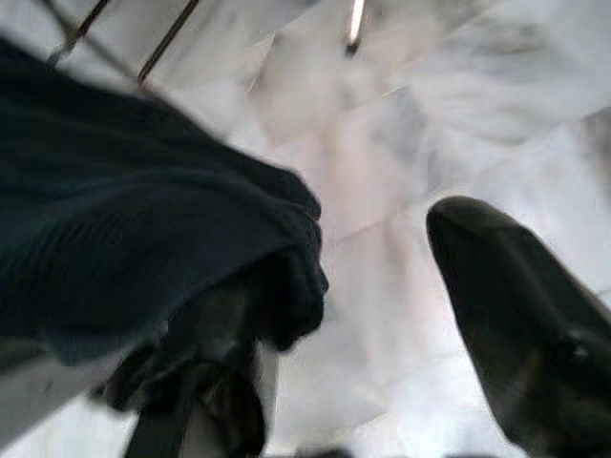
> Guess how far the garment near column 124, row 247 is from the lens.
6.9 cm
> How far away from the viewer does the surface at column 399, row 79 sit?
87.8 cm
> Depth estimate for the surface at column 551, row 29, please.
85.7 cm
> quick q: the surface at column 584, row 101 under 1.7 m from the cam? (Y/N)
Y
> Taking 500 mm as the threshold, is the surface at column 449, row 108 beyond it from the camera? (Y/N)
Y
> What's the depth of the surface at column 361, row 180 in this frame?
82.4 cm
